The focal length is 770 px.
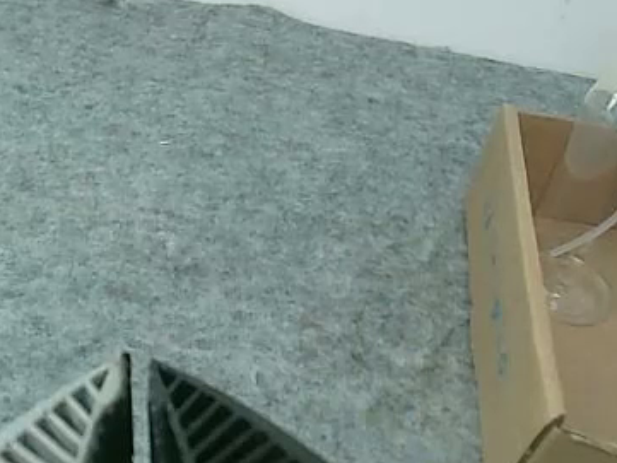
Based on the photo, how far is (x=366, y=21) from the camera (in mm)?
540

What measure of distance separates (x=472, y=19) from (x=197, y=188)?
25.0cm

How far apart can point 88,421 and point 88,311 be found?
20.6 cm

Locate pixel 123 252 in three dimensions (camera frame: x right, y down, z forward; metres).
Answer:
(-0.082, 0.009, 0.335)

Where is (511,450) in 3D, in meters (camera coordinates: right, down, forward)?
(0.063, 0.069, 0.252)

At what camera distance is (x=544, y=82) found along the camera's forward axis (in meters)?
0.49

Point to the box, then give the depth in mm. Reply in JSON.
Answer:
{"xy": [513, 328], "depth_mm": 273}

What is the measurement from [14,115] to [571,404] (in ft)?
0.99

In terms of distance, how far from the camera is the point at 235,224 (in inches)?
14.13

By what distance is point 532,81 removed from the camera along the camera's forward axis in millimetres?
495

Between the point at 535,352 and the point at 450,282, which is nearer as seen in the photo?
the point at 535,352

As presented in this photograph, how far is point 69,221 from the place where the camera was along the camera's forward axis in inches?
13.60

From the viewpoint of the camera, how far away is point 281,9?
0.55 meters

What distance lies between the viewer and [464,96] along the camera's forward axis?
472 millimetres

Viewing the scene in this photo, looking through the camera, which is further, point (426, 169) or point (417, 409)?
point (426, 169)

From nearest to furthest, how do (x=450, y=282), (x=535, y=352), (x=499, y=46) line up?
(x=535, y=352) → (x=450, y=282) → (x=499, y=46)

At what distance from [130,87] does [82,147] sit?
0.06 meters

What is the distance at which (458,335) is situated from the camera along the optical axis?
12.80 inches
